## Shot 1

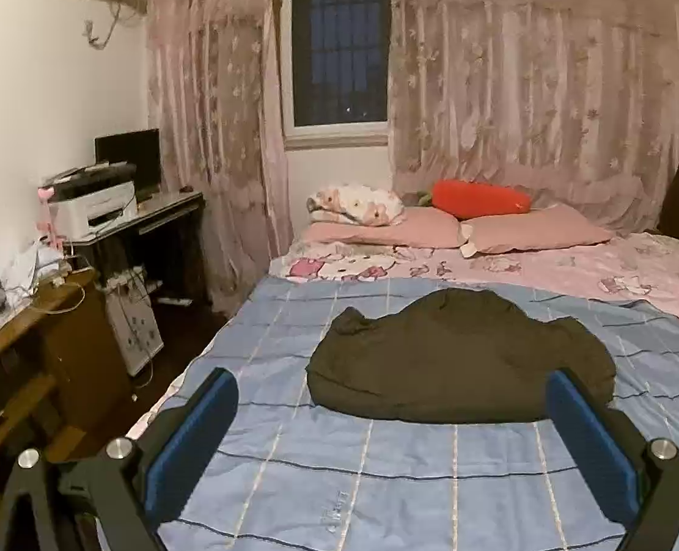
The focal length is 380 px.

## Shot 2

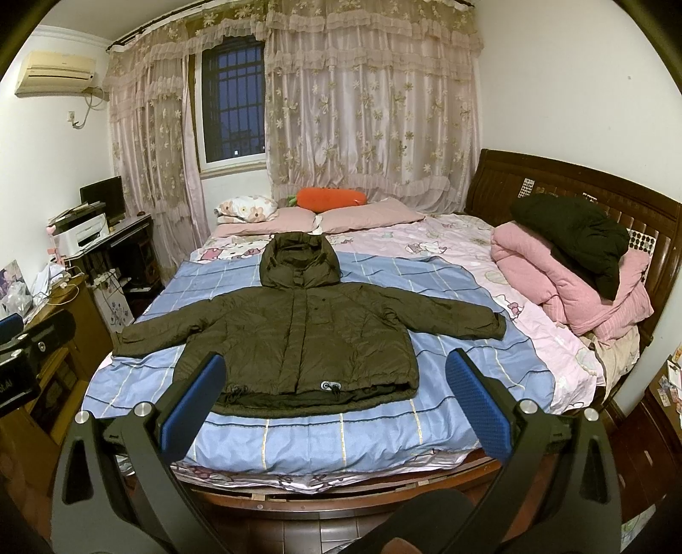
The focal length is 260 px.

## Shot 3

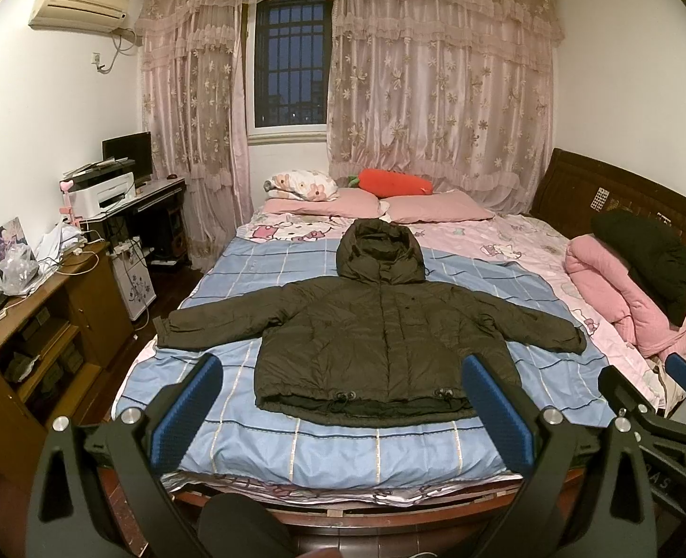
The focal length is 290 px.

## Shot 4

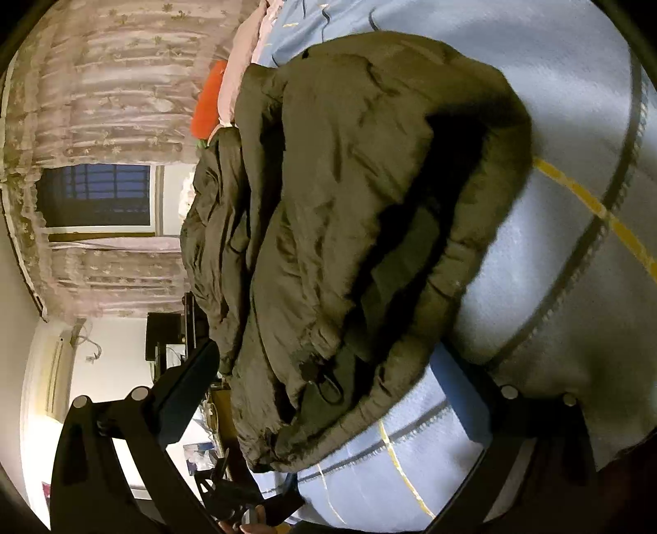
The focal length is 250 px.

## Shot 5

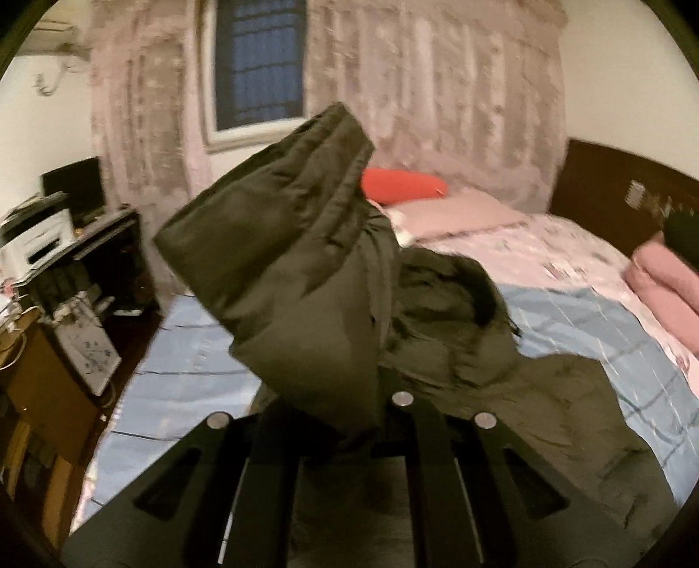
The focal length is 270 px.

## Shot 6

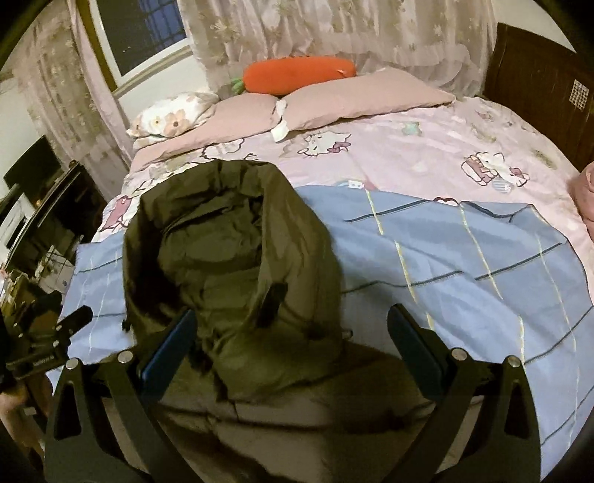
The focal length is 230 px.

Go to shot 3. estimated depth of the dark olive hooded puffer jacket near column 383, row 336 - 0.73 m.
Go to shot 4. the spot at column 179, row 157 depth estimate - 1.29 m.
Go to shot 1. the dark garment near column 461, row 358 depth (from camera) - 0.67 m.
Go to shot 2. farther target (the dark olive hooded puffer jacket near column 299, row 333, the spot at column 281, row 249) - The spot at column 281, row 249.
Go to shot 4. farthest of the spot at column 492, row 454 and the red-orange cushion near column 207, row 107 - The red-orange cushion near column 207, row 107.
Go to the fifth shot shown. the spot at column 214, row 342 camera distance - 0.53 m.
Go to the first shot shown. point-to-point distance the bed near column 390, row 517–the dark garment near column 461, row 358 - 0.33 m.
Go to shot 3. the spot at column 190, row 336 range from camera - 0.68 m.
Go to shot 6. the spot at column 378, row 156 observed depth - 0.49 m.
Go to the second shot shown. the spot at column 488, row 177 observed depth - 1.70 m.
